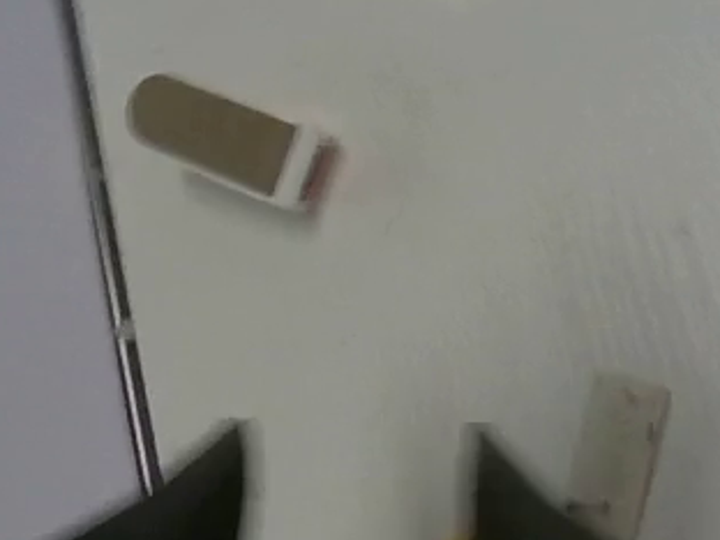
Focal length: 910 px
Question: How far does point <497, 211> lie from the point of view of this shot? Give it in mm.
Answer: 277mm.

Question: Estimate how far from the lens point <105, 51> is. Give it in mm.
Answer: 366mm.

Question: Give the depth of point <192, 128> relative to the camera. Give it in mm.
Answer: 292mm.

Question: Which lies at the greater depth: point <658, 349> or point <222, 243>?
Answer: Point <222, 243>.

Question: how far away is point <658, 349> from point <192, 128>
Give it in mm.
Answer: 158mm.

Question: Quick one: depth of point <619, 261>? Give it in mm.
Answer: 257mm.

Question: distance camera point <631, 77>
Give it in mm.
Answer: 261mm.

